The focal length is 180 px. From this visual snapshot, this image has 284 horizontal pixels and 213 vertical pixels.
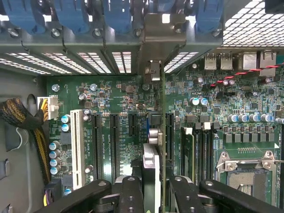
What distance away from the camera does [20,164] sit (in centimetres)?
15.8

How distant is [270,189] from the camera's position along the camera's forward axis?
0.211 m

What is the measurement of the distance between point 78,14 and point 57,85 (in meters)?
0.136

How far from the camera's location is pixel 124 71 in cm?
17.7

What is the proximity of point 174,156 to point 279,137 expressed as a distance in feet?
0.428

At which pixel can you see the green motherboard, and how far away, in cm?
[116,93], 19.7 cm

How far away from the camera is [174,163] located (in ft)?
0.668

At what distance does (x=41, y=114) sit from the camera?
15.4 centimetres

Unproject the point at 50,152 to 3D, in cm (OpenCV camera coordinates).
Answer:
(-9.9, 4.8, 18.9)

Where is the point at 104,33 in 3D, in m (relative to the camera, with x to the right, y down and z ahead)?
(-0.019, -0.037, 0.087)

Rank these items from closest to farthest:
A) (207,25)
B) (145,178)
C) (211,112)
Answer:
1. (207,25)
2. (145,178)
3. (211,112)

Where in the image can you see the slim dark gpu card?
(156, 146)

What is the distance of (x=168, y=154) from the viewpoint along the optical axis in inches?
7.81

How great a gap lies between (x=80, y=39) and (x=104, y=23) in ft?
0.049

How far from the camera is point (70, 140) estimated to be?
191 mm

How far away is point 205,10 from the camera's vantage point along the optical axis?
7.5 centimetres

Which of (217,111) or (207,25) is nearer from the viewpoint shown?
(207,25)

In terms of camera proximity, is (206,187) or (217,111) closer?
(206,187)

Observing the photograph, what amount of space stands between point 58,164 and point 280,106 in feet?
0.879
